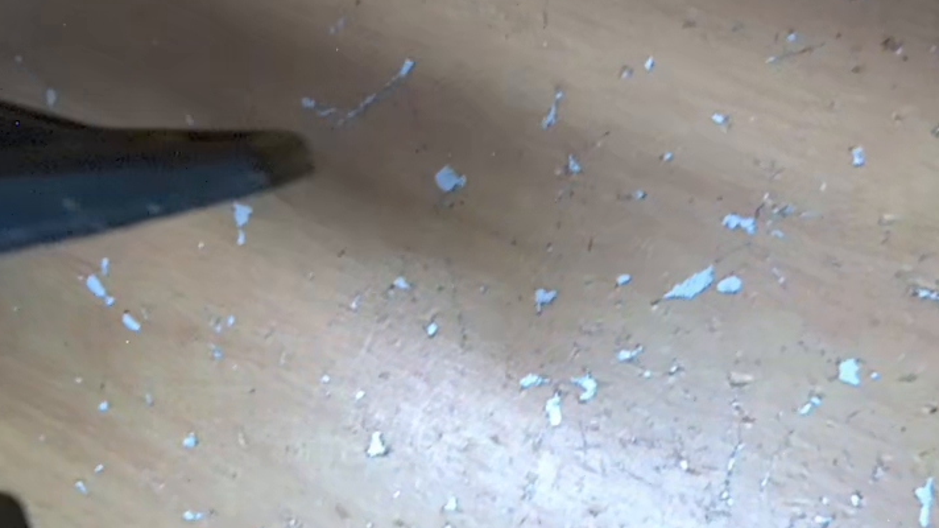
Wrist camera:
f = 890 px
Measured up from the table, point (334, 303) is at 0.0 cm.
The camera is 23.4 cm above the table.
